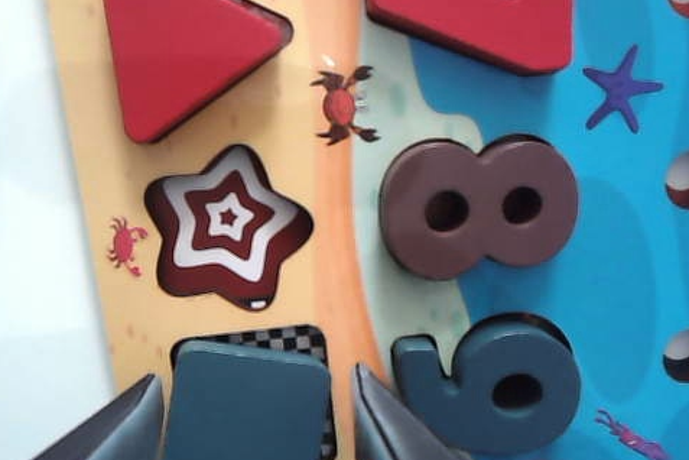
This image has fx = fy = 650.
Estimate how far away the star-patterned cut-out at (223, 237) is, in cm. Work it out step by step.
Actual size: about 3.4 cm
Endpoints: (157, 269), (296, 204)
Size in the image = sqrt((296 - 157)^2 + (269 - 204)^2) = 153 px
Depth = focal length * actual size / size in the image = 650 * 3.4 / 153 = 14.4 cm
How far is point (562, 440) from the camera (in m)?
0.153
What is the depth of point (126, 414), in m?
0.098
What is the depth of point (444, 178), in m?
0.133
